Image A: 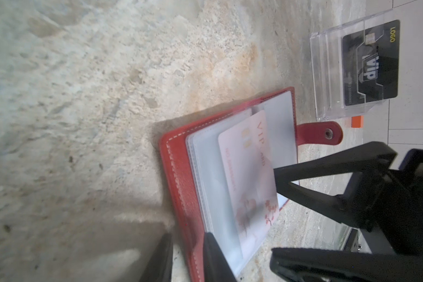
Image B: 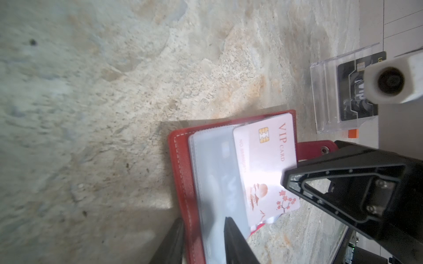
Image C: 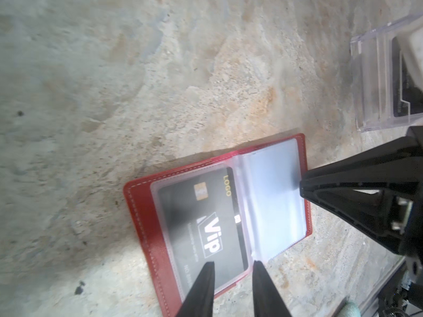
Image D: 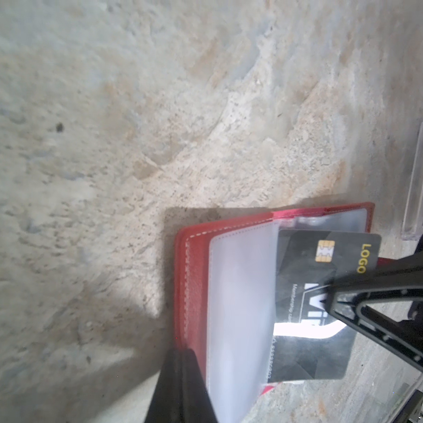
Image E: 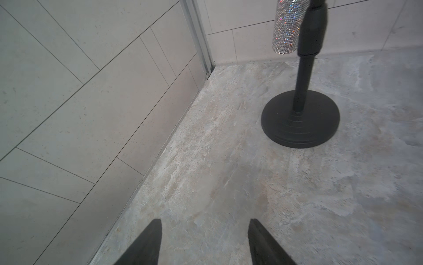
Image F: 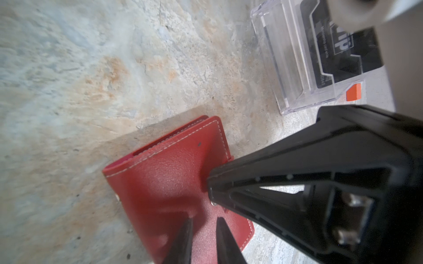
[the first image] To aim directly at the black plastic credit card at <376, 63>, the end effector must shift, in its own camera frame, up.
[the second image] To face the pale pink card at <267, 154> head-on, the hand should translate 59 millimetres right and 16 millimetres up.
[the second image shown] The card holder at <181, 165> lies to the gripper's left.
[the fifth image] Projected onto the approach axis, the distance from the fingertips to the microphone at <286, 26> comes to 173 millimetres.
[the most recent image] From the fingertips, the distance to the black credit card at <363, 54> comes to 206 millimetres.
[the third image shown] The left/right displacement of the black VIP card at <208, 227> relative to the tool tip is 19 millimetres left.
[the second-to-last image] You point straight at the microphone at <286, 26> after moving 110 millimetres right and 127 millimetres up.
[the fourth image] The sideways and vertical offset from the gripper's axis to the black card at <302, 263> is 68 millimetres right and 12 millimetres up.
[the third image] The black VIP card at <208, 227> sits 136 millimetres from the camera.
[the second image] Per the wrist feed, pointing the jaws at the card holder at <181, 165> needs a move up.
